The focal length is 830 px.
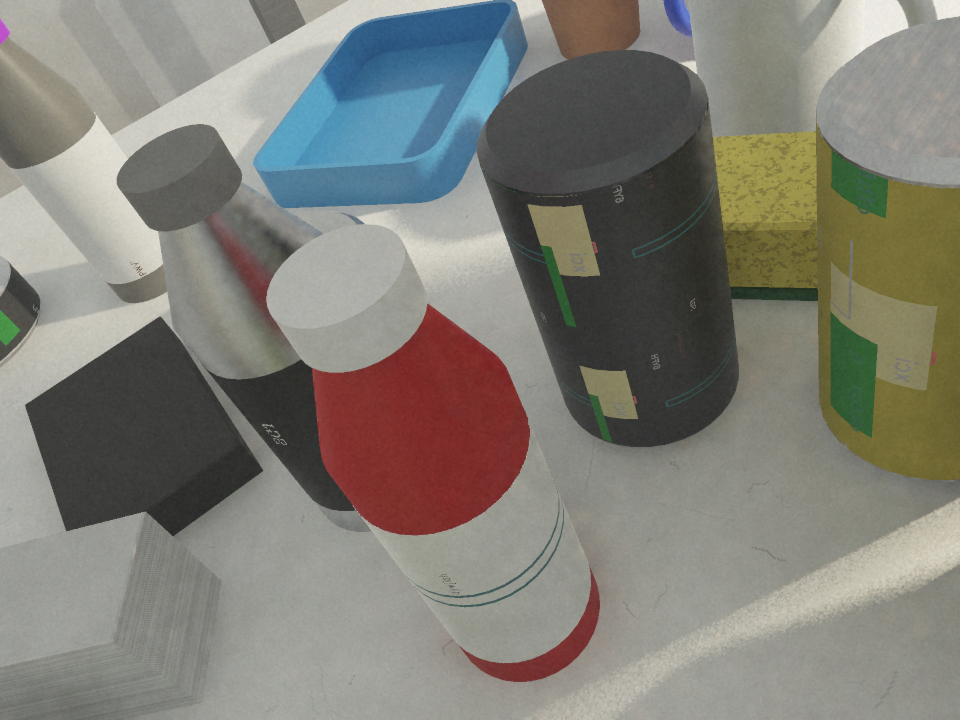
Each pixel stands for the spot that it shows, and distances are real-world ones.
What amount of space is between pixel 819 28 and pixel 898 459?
0.18 metres

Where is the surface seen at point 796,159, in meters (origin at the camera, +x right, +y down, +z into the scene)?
(0.121, -0.077, 0.319)

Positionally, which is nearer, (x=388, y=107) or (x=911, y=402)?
(x=911, y=402)

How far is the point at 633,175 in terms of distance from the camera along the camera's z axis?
212 mm

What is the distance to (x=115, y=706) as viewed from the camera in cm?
28.0

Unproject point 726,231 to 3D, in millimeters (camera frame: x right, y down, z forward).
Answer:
(91, -48, 307)

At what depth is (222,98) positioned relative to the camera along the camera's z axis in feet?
2.01

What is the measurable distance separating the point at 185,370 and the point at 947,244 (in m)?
0.30

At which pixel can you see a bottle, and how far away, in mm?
[437,454], 178 mm

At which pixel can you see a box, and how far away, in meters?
[139,436], 0.355 meters

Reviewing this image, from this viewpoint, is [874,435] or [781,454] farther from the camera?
[781,454]

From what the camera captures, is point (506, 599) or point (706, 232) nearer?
point (506, 599)

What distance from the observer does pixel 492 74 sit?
18.81 inches

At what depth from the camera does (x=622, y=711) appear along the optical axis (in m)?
0.24

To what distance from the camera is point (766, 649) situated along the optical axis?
0.24m

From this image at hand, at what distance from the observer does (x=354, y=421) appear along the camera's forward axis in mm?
175

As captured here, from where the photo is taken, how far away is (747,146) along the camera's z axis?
0.33m

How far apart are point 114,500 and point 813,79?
1.100 ft

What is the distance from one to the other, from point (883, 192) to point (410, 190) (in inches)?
11.30
